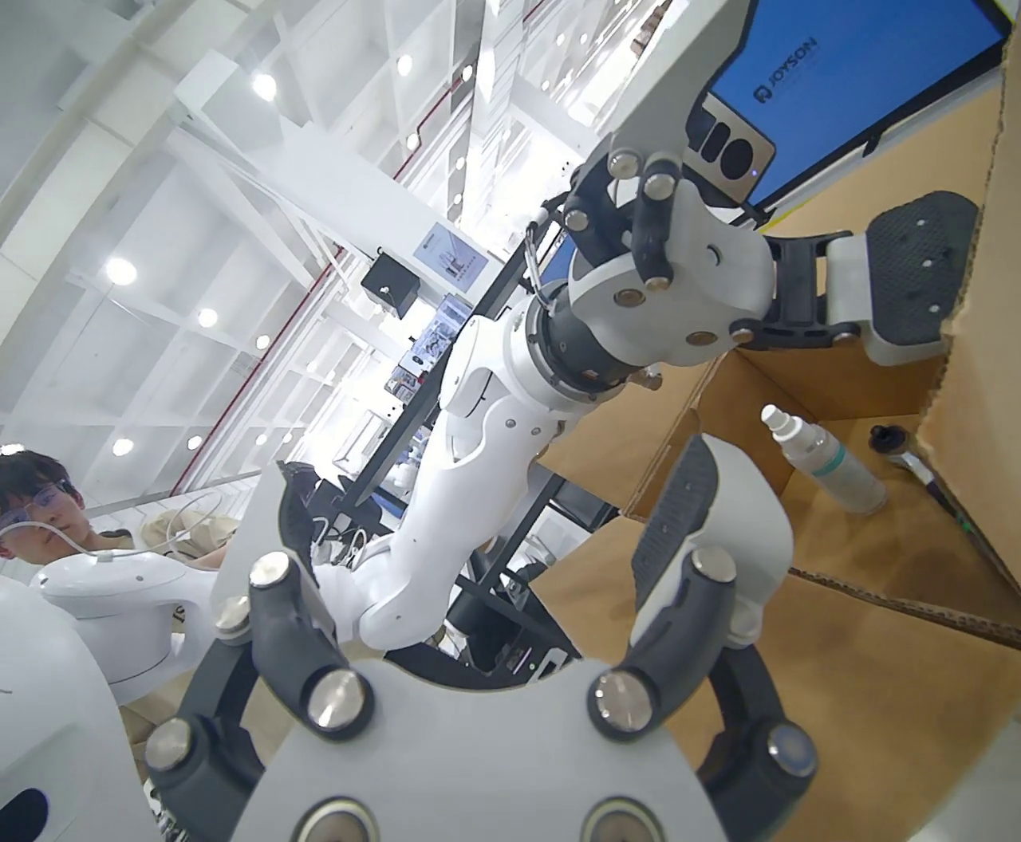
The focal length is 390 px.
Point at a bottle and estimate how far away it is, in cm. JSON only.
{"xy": [821, 470], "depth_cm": 31.3}
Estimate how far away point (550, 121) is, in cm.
479.8
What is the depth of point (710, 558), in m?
0.073
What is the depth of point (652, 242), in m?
0.116
